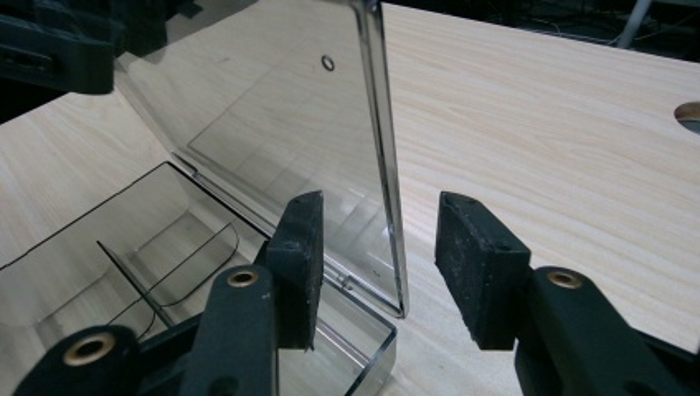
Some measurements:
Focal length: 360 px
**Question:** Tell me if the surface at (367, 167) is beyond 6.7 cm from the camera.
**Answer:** yes

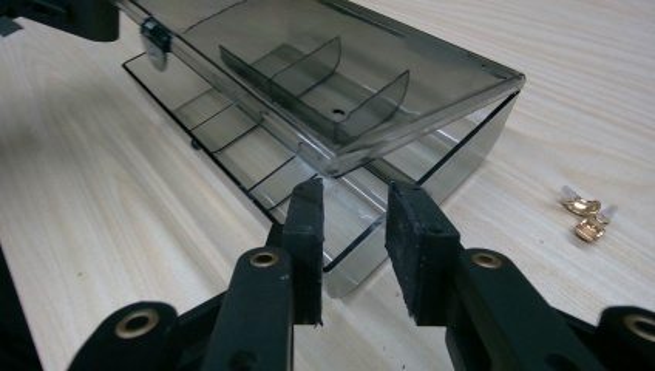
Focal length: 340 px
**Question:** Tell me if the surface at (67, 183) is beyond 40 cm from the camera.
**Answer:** no

